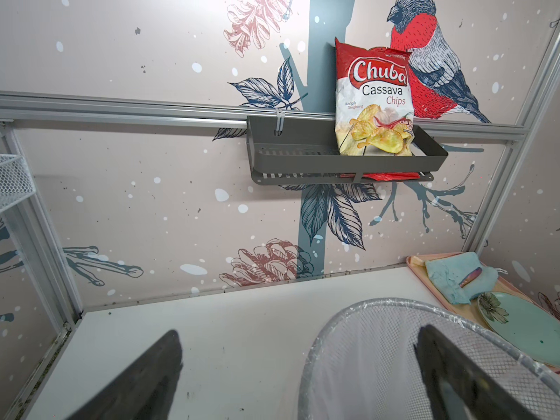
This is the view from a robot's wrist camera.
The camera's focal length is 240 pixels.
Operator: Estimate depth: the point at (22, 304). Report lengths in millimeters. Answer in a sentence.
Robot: The point at (22, 304) sits 486 mm from the camera.
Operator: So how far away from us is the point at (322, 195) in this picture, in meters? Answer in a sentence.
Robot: Along the camera's viewing axis, the point at (322, 195) is 0.632 m out.
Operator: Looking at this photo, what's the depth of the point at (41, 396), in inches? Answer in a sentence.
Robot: The point at (41, 396) is at a depth of 16.7 in.
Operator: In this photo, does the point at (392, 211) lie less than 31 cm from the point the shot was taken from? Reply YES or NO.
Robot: NO.
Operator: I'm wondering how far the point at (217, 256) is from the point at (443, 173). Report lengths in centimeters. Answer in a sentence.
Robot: The estimated distance from the point at (217, 256) to the point at (443, 173) is 69.6 cm.
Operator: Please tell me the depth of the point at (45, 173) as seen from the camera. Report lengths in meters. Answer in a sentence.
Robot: The point at (45, 173) appears at a camera distance of 0.470 m.
